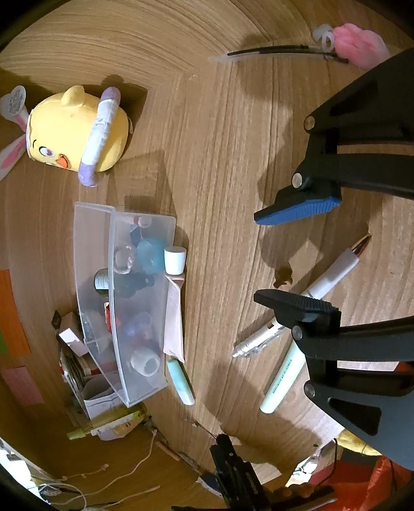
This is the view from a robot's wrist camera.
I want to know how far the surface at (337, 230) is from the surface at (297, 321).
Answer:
That's roughly 71 mm.
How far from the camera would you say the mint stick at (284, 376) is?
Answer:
Looks like 123 mm.
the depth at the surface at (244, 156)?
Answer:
Close to 141 mm.
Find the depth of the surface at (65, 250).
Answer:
Somewhere near 323 mm.
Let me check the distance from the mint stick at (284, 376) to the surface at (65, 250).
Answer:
It's about 421 mm.
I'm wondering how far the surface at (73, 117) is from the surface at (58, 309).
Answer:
Straight line: 375 mm.
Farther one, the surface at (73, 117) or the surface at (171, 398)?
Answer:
The surface at (171, 398), by depth.
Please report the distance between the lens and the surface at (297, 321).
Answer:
Approximately 74 mm.
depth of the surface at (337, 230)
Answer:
Roughly 107 mm from the viewpoint.
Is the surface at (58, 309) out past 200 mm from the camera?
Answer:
Yes.
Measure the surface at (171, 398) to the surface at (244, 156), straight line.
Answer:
About 348 mm apart.
